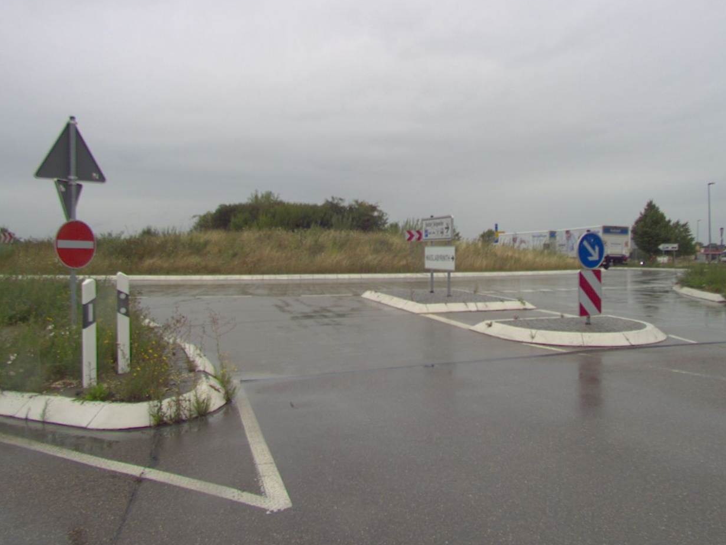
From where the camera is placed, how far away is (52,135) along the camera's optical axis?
7.17 metres

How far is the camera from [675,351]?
831 centimetres

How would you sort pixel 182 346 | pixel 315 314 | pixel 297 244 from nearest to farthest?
1. pixel 182 346
2. pixel 315 314
3. pixel 297 244

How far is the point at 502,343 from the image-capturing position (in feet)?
30.4

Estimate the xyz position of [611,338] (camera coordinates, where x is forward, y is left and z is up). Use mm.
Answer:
(8906, -3780, -981)

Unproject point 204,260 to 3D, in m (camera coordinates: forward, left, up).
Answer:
(27.25, 7.29, 0.55)

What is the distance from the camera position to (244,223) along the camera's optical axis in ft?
138

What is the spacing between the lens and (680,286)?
1969 centimetres

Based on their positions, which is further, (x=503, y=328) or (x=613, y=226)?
(x=613, y=226)

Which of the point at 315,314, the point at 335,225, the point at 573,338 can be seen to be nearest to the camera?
the point at 573,338

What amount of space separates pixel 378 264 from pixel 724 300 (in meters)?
14.6

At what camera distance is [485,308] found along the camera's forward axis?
13516mm

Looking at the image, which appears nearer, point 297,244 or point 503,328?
point 503,328

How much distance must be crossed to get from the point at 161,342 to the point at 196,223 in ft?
145

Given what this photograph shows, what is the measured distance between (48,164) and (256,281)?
16703 millimetres

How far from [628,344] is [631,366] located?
1.50ft

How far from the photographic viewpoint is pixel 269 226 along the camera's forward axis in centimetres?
4190

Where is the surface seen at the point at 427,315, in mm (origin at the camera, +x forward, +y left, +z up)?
(12890, -1421, -901)

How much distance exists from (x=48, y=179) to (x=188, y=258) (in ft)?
69.0

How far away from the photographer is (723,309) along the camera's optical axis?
56.7 feet

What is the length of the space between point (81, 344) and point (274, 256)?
21214mm

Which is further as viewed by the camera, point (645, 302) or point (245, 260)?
point (245, 260)

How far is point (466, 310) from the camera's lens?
43.5 feet
